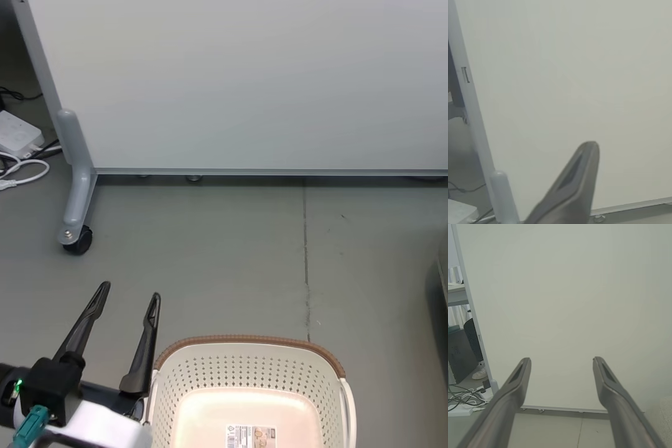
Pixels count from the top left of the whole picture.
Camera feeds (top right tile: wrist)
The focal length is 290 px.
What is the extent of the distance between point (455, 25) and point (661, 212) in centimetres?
71.4

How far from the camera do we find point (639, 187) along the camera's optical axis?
2.525 ft

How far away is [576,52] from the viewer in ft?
2.112

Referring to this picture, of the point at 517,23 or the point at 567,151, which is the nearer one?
the point at 517,23

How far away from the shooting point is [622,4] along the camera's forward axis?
59.8 cm

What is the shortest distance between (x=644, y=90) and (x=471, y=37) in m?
0.377

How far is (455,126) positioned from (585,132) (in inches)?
50.29

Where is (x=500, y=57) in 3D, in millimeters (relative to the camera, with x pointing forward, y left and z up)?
(659, 116, 112)

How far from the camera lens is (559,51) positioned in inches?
25.37

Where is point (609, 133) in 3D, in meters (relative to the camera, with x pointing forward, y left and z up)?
(0.713, -0.119, -0.054)

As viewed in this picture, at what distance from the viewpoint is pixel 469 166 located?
1.391m

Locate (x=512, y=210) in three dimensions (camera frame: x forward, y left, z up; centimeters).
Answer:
(79.5, 11.2, -24.9)

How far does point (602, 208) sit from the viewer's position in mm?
794

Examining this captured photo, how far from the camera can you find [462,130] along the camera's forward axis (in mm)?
1773

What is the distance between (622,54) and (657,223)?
1.648ft

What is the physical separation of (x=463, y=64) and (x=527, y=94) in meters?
0.135

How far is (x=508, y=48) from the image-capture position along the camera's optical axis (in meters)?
0.650

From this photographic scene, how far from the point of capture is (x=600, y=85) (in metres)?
0.669

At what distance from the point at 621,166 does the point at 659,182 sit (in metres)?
0.126
